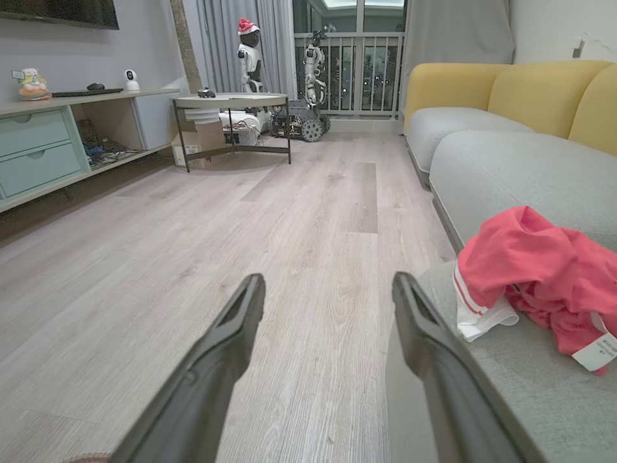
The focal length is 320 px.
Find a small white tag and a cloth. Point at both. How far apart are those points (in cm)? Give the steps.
Small white tag: at (605, 348), depth ≈ 28.5 cm
Cloth: at (530, 261), depth ≈ 30.4 cm
Difference in the image plane ≈ 9.7 cm
Depth difference = 30.4 - 28.5 = 1.9 cm
Straight-line distance = sqrt(difference in the image plane^2 + depth difference^2) = sqrt(9.7^2 + 1.9^2) = 9.9 cm
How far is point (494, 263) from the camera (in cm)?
33.1
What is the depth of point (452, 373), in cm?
7.2
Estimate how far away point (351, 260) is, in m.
1.195
